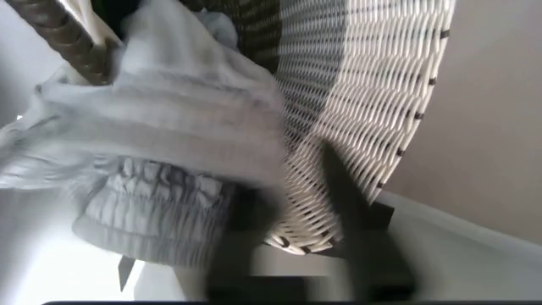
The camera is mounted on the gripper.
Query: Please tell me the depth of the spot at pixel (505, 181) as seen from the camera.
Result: about 60.5 cm
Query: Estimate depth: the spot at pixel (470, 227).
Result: about 62.3 cm
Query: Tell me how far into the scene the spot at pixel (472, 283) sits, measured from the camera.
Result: about 61.7 cm
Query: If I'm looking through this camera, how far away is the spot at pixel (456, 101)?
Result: about 71.8 cm
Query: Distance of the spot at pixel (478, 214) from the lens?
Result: about 62.2 cm
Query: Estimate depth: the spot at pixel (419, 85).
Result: about 28.0 cm
